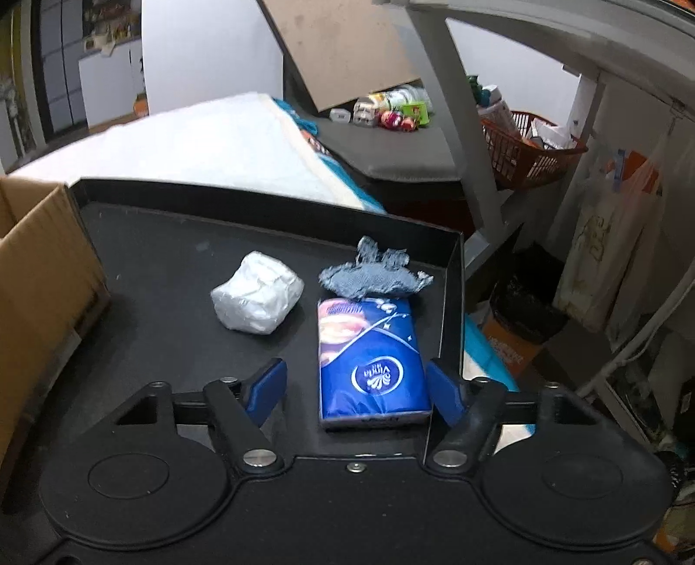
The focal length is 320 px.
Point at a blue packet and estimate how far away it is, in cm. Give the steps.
Position in the image: (372, 375)
Endpoints: (319, 363), (420, 359)
Size in pixels = sqrt((420 - 319)**2 + (363 - 359)**2) = 101 px
True size ~ 5.0 cm
Depth = focal length * true size / size in pixels = 320 * 5.0 / 101 = 15.8 cm
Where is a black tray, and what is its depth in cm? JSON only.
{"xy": [167, 242], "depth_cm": 23.8}
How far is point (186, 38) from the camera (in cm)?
101.6
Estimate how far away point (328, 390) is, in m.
0.14
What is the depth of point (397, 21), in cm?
23.9
